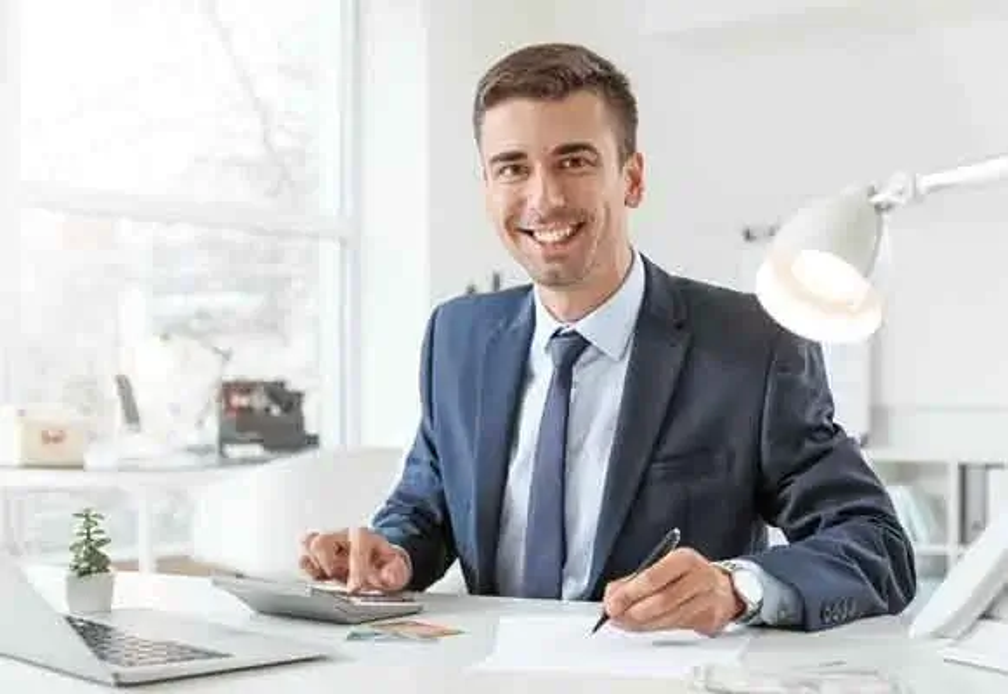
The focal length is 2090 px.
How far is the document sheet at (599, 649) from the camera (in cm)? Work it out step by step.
Edge pixels: (494, 642), (740, 651)
Real span ≈ 18.6 cm
Span in pixels = √((740 - 494)² + (651 - 642)²) = 246 px
Depth = focal length · real span / span in pixels = 2090 · 18.6 / 246 = 158.0 cm
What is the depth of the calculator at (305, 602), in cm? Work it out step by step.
Edge pixels: (212, 582), (420, 612)
Real span ≈ 17.4 cm
Span in pixels = √((420 - 212)² + (612 - 582)²) = 210 px
Depth = focal length · real span / span in pixels = 2090 · 17.4 / 210 = 173.2 cm
